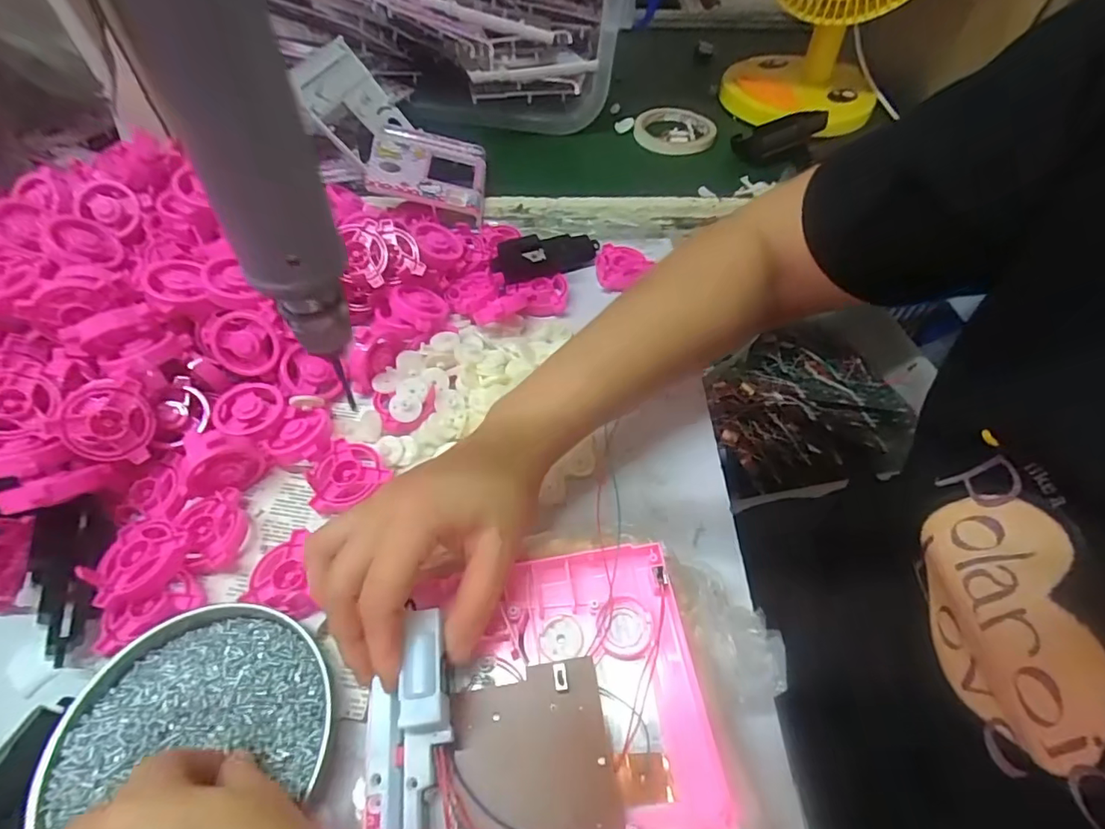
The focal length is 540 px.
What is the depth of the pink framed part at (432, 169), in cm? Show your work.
Opposite edges: (370, 152), (485, 187)
Real span ~ 12.5 cm
Span in the image = sqrt((485 - 370)**2 + (187 - 152)**2) = 120 px
Depth = focal length * real span / span in the image = 540 * 12.5 / 120 = 56.2 cm
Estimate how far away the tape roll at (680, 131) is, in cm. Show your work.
Opposite edges: (633, 131), (717, 131)
Real span ~ 10.6 cm
Span in the image = 717 - 633 = 84 px
Depth = focal length * real span / span in the image = 540 * 10.6 / 84 = 68.1 cm
